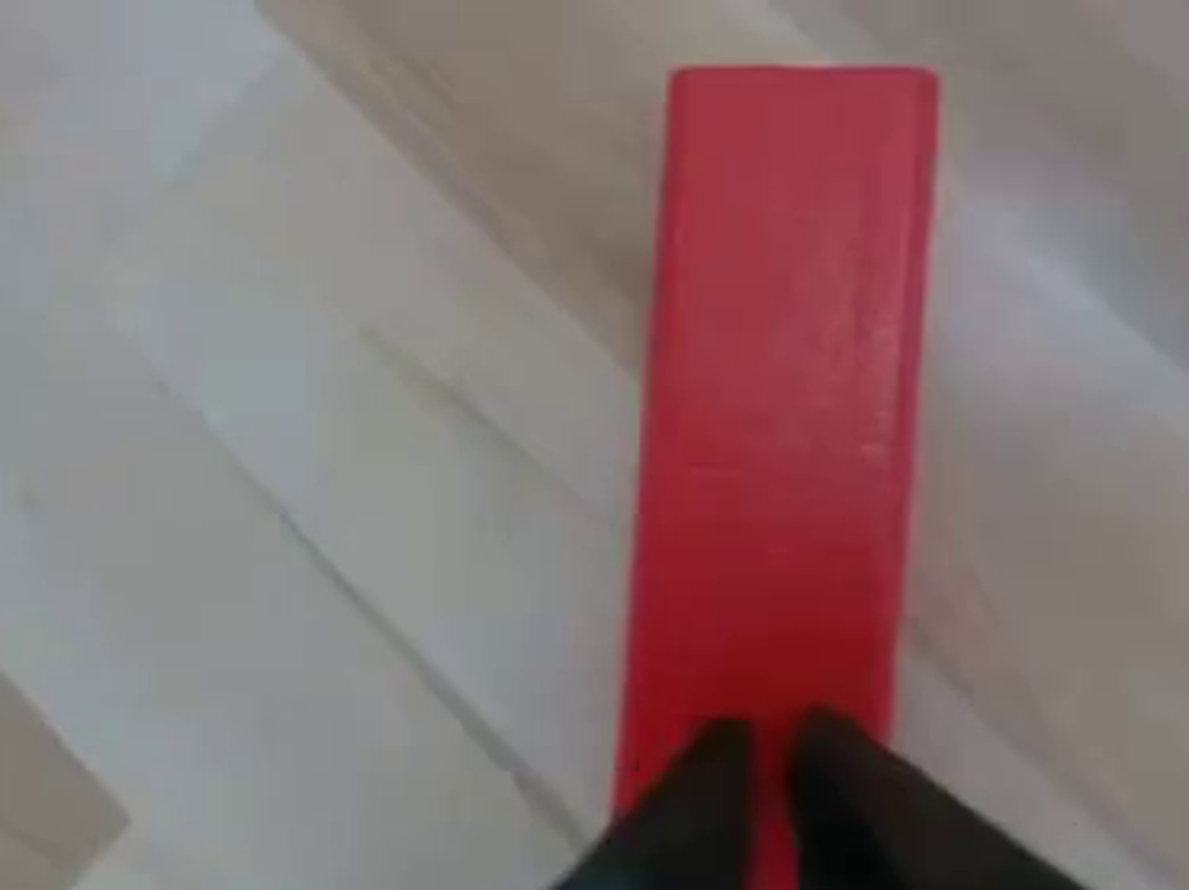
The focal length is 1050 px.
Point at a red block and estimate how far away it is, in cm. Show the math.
Pixel: (798, 142)
Edge pixels: (643, 472), (906, 491)
Apparent size = √((906 − 643)² + (491 − 472)²) = 264 px
Physical size ≈ 2.5 cm
Distance from the camera = focal length × physical size / apparent size = 1050 × 2.5 / 264 = 9.9 cm
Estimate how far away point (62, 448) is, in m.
0.133
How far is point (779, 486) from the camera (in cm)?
9.9
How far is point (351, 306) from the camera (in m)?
0.126
